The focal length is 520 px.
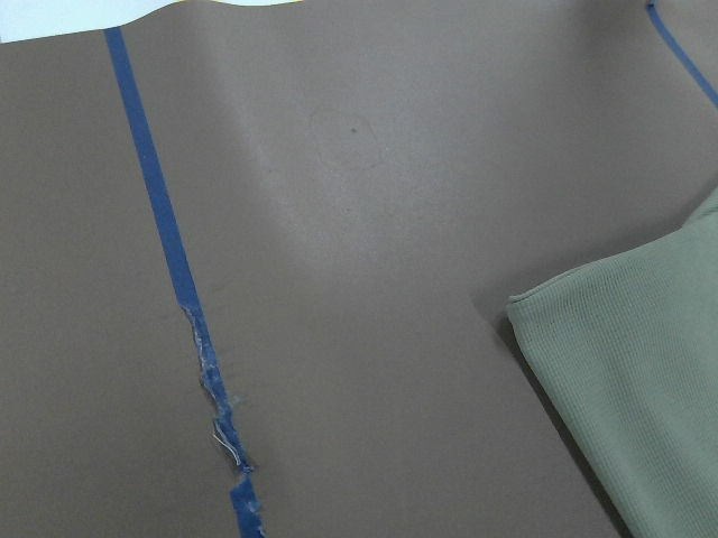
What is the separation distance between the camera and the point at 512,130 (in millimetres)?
347

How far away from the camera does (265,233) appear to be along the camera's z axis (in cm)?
28.8

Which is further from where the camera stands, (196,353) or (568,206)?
(568,206)

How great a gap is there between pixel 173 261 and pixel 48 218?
0.069 metres

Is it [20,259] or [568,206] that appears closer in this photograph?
[20,259]

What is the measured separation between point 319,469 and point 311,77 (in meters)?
0.239

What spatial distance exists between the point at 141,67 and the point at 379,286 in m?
0.202

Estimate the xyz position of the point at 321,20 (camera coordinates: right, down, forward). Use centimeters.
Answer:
(-2.7, -17.5, 36.3)

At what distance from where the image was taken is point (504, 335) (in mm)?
285

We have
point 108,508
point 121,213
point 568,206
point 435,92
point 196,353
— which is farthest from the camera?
point 435,92

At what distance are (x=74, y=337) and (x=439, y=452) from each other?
18.4 centimetres

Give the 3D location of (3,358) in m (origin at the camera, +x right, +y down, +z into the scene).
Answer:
(-0.165, 0.040, 0.241)

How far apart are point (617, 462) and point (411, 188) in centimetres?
18.3

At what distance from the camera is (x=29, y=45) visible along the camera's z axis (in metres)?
0.316

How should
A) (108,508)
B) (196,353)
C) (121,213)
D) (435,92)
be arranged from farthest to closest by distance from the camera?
(435,92) → (121,213) → (196,353) → (108,508)

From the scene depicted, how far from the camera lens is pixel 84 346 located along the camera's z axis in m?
0.249

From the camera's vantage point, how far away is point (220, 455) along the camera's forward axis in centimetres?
23.8

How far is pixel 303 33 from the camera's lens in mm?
356

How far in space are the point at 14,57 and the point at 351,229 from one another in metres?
0.229

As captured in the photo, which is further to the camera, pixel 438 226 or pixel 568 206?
pixel 568 206

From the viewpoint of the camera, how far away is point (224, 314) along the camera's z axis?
0.265 m

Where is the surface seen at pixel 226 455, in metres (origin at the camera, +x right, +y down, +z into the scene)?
(-0.061, 0.084, 0.238)

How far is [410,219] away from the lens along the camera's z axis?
0.306 metres
